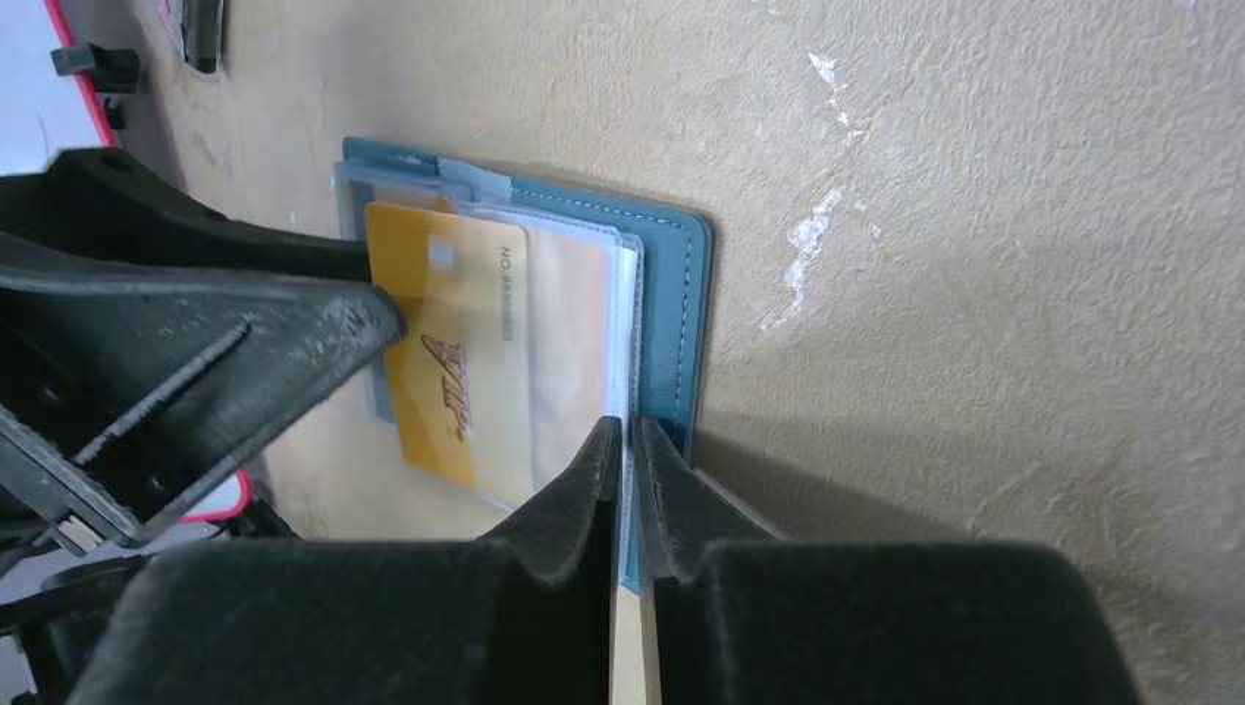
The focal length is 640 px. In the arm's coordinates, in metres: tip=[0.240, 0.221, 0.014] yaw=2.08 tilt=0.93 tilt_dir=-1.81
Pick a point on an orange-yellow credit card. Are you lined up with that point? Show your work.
Orange-yellow credit card: at (447, 257)
Where the gripper would land if lowered straight down: (648, 419)
Offset right in the image: about -0.056 m
Offset up in the image: about 0.035 m
Image right, in the arm's axes = (cos(yaw), sin(yaw)) = (cos(2.08), sin(2.08)) = (-0.487, 0.873)
Image up, in the arm's axes = (-sin(yaw), cos(yaw)) = (-0.873, -0.487)
Move = offset right * image right + offset up * image up = -0.056 * (-0.487, 0.873) + 0.035 * (-0.873, -0.487) = (-0.003, -0.066) m
Goal = tip + move = (0.240, 0.221) + (-0.003, -0.066) = (0.237, 0.155) m
Distance to move = sqrt((-0.003)^2 + (-0.066)^2) = 0.066 m
Lined up (within 0.02 m)? 0.066 >= 0.02, so no
